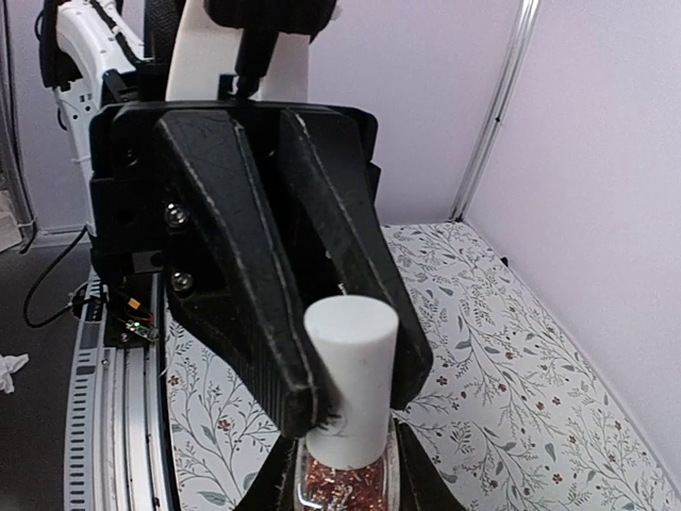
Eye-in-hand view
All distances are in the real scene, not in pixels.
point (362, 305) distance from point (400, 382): 0.7 inches.
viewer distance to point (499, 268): 30.1 inches.
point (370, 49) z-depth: 23.9 inches.
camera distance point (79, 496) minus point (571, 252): -14.5 inches.
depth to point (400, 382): 2.5 inches.
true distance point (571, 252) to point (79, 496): 34.8 inches.
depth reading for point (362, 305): 2.3 inches.
